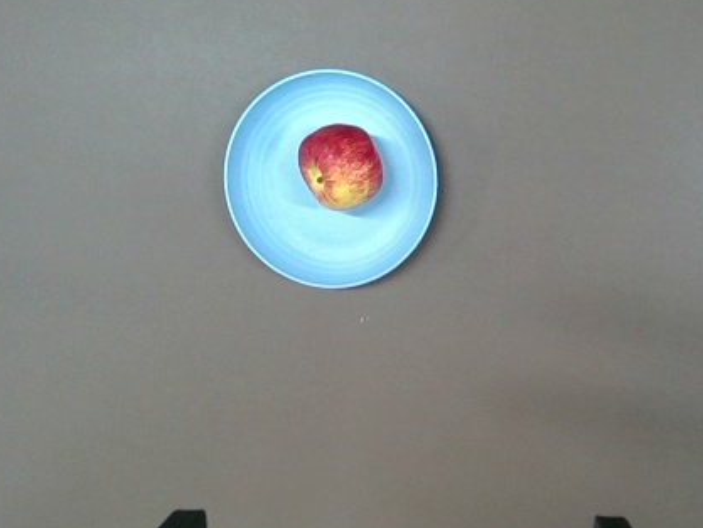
The real-world width of the apple is close to 7 cm.
In this image, the depth of the apple is roughly 55 cm.
